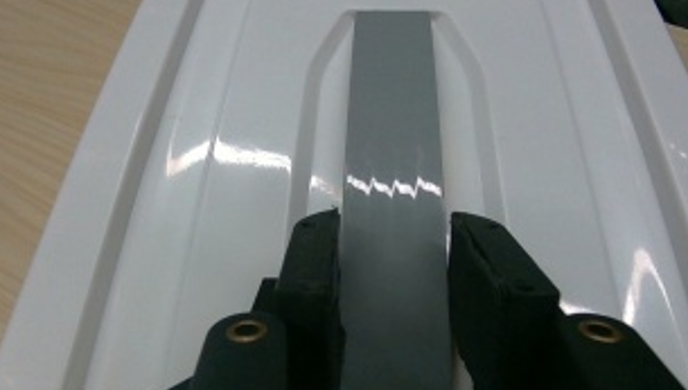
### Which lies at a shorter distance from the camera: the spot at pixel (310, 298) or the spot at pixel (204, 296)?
spot at pixel (310, 298)

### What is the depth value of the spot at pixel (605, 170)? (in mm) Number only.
171

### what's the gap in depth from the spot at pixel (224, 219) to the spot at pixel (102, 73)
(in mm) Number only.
176

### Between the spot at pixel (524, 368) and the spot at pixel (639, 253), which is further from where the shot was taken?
spot at pixel (639, 253)

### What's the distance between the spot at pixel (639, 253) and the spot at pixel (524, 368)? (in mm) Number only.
107

